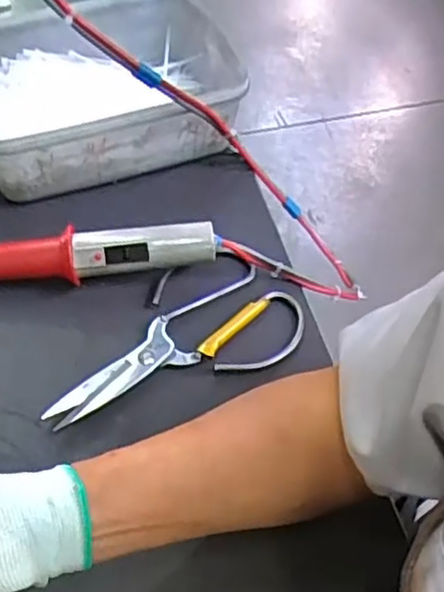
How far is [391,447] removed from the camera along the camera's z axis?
33.2cm

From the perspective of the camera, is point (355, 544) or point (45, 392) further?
point (45, 392)

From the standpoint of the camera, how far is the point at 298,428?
1.200 feet

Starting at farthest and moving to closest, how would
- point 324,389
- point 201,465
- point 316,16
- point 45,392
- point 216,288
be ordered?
point 316,16
point 216,288
point 45,392
point 324,389
point 201,465

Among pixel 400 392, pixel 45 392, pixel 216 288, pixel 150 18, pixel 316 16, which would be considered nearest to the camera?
pixel 400 392

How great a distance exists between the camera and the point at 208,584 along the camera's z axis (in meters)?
0.393

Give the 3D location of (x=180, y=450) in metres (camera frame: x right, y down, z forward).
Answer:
(-0.023, 0.085, 0.359)

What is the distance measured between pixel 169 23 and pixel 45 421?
401 millimetres

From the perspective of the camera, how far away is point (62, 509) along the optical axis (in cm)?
32.1

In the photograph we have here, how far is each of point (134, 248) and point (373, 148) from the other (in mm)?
1564

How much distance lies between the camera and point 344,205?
1760 mm

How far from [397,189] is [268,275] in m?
1.391

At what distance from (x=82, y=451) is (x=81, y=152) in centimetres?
24.2

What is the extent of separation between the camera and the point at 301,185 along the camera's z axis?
173.5 centimetres

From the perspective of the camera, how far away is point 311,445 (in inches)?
14.34

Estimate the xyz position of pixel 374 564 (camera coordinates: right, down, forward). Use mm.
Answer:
(98, 171, 413)

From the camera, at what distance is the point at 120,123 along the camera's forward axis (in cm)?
53.7

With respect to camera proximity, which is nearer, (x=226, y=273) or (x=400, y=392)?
(x=400, y=392)

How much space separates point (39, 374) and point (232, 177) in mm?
257

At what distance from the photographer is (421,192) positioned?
6.042ft

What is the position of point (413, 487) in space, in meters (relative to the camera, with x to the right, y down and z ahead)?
(0.100, 0.100, 0.343)

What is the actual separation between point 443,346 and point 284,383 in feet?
0.435

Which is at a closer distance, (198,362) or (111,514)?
(111,514)
